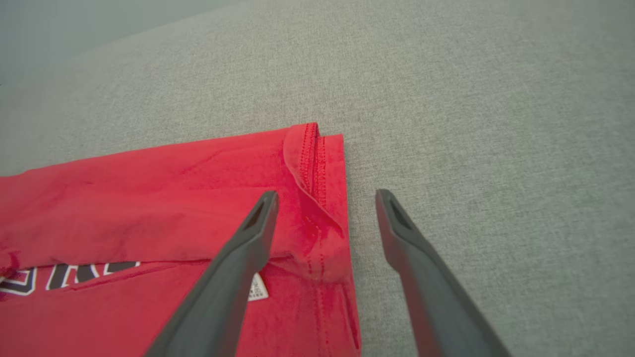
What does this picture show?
A red garment with some black-and-white lettering lies partly folded on a grey fabric-like surface, with two dark gripper fingers reaching in from the bottom.
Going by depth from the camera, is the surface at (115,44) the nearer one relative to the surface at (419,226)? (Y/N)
N
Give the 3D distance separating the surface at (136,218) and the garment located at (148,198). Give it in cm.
2.2 cm
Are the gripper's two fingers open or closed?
Open
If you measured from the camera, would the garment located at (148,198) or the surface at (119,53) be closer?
The garment located at (148,198)
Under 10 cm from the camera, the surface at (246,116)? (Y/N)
N
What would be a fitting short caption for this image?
Gripper over red cloth
